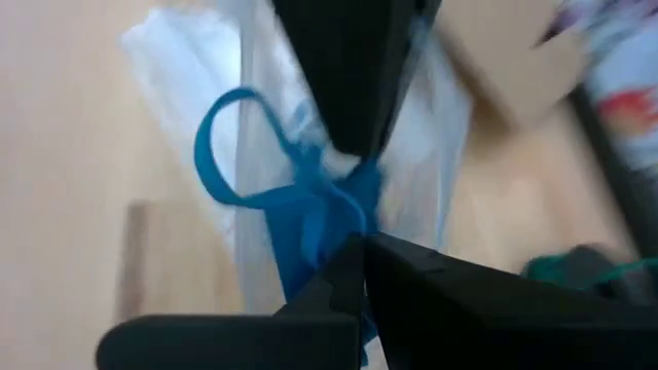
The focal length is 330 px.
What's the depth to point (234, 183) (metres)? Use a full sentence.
In camera coordinates, point (234, 183) has a depth of 0.193 metres.
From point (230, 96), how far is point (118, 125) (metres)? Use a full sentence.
Taking depth into account, point (230, 96) and point (118, 125) are 0.066 metres apart.
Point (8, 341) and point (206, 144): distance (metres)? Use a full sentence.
In the real scene, point (8, 341) and point (206, 144) are separated by 0.124 metres, point to point.
